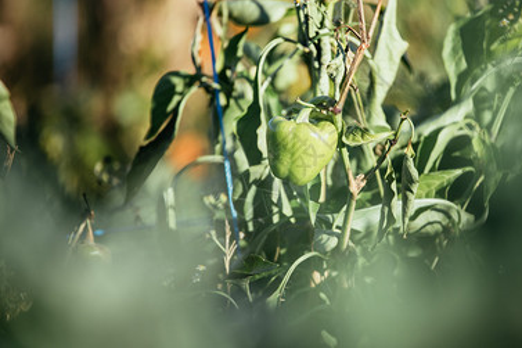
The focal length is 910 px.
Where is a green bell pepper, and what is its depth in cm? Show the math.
Pixel: (299, 147)
Opposite edges: (270, 167), (333, 125)
Size in pixels = sqrt((333 - 270)^2 + (167 - 125)^2) = 76 px
Physical size ≈ 6.2 cm
Depth = focal length * physical size / size in pixels = 910 * 6.2 / 76 = 74.2 cm
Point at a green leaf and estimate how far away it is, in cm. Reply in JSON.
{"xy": [387, 51], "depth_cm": 94.4}
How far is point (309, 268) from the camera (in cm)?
89.5
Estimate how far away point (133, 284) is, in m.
0.57
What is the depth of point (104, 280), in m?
0.56
